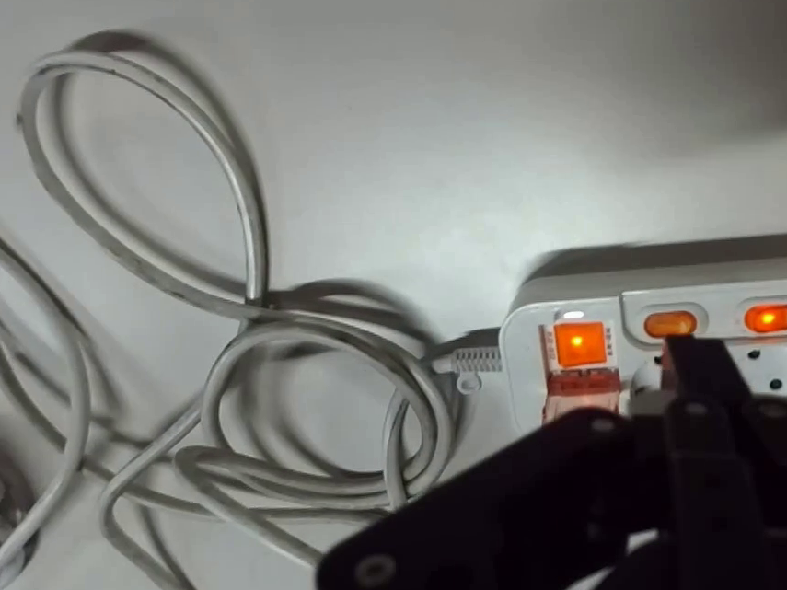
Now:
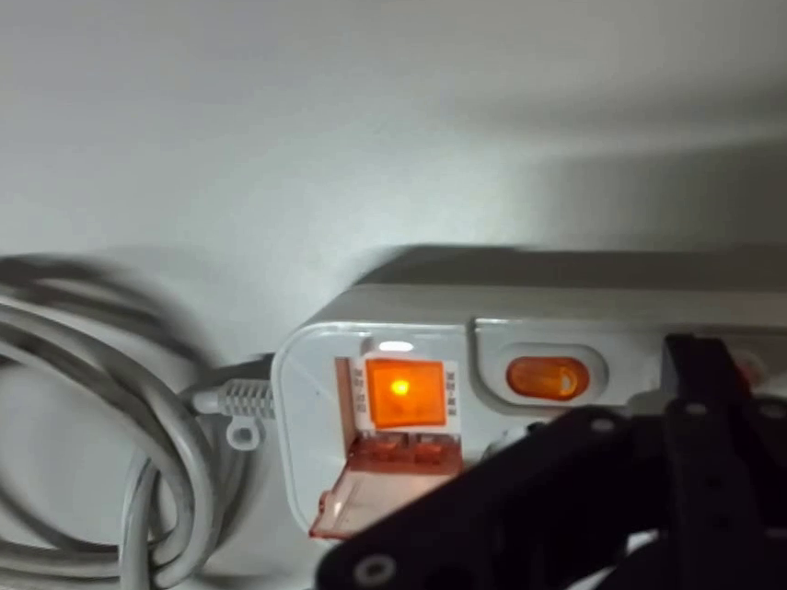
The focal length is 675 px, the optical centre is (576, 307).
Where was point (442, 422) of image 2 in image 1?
[604, 360]
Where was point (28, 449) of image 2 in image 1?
[314, 411]
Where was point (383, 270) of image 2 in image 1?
[546, 267]
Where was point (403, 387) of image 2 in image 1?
[578, 340]
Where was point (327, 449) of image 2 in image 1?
[535, 384]
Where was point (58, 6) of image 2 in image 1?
[334, 123]
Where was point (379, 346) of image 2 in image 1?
[564, 315]
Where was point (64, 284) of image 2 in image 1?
[340, 298]
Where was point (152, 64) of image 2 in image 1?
[393, 152]
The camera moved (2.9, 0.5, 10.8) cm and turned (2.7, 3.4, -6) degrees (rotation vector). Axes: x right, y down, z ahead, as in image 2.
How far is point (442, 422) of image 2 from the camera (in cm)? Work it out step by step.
Match in image 1: (604, 360)
Lens distortion: small
Without the rotation = (604, 360) rotated by (-2.7, -3.4, 6) degrees = (557, 393)
Parallax in x = 557 - 442 = 115 px
Pixels from centre = 557 - 576 = -19 px
Depth = (focal length * move right - pixels from centre * move ahead) / parallax = (675 * 2.9 - (-19) * 10.8) / 115 = (1957.5 - (-205.2)) / 115 = 2162.7 / 115 = 18.8 cm
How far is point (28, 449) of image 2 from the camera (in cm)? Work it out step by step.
Match in image 1: (314, 411)
Lens distortion: small
Without the rotation = (314, 411) rotated by (-2.7, -3.4, 6) degrees = (253, 416)
Parallax in x = 253 - 28 = 225 px
Pixels from centre = 253 - 576 = -323 px
Depth = (focal length * move right - pixels from centre * move ahead) / parallax = (675 * 2.9 - (-323) * 10.8) / 225 = (1957.5 - (-3488.4)) / 225 = 5445.9 / 225 = 24.2 cm
